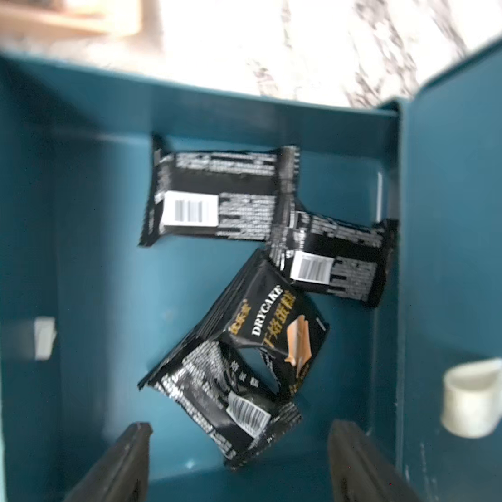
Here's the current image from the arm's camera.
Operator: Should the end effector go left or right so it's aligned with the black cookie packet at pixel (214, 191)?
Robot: Measured against the claw, the black cookie packet at pixel (214, 191) lies left.
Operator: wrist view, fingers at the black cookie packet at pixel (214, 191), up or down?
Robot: Aiming the end effector at the black cookie packet at pixel (214, 191) requires, in the camera image, a move up.
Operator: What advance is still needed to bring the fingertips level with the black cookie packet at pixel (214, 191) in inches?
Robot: The along-axis distance from the fingertips to the black cookie packet at pixel (214, 191) works out to 3.9 inches.
